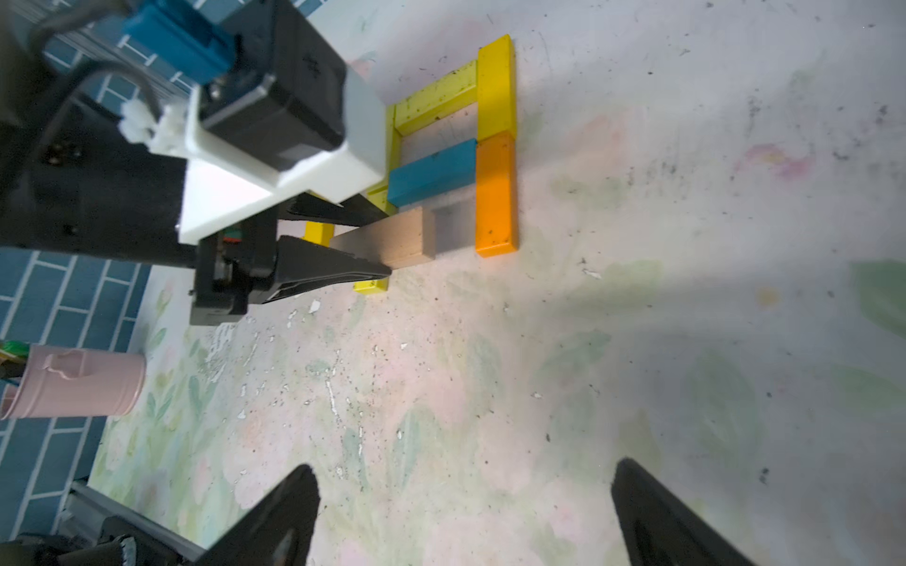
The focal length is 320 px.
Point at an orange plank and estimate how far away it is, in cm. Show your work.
Position in the image: (495, 154)
Edges: (496, 134), (496, 254)
Size in the image = 254 − 134 = 120 px
True size ≈ 9.1 cm
Depth = focal length × true size ÷ size in the image = 320 × 9.1 ÷ 120 = 24.3 cm
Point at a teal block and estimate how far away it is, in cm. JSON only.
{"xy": [439, 173], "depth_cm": 26.8}
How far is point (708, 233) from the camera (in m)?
0.175
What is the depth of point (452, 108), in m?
0.295
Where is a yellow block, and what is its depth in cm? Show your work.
Position in the image: (448, 95)
Edges: (395, 123), (476, 80)
Size in the image = √((476 − 395)² + (123 − 80)²) = 92 px
True size ≈ 8.8 cm
Depth = focal length × true size ÷ size in the image = 320 × 8.8 ÷ 92 = 30.6 cm
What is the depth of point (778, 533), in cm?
13.5
